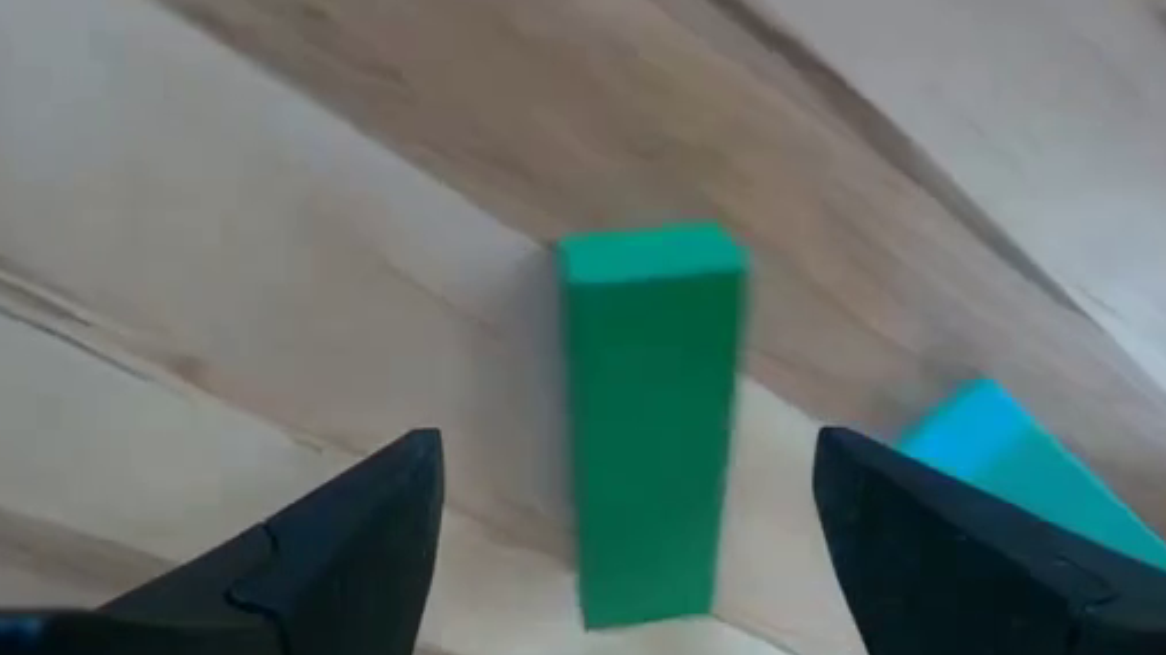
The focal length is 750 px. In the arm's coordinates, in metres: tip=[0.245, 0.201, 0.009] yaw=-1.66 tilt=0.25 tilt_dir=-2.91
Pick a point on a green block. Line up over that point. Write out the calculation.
Green block: pixel (649, 421)
Where the gripper would land: (629, 416)
Gap right in the image ≈ 0.003 m
Gap up in the image ≈ -0.002 m
Image right, in the arm's axes = (cos(yaw), sin(yaw)) = (cos(-1.66), sin(-1.66)) = (-0.089, -0.996)
Image up, in the arm's axes = (-sin(yaw), cos(yaw)) = (0.996, -0.089)
Move = gap right * image right + gap up * image up = 0.003 * (-0.089, -0.996) + (-0.002) * (0.996, -0.089) = (-0.002, -0.003) m
Target = tip + move = (0.245, 0.201) + (-0.002, -0.003) = (0.243, 0.198) m
Length of the move = sqrt((-0.002)^2 + (-0.003)^2) = 0.004 m
Lined up before the move (within 0.02 m)? 0.004 < 0.02, so yes
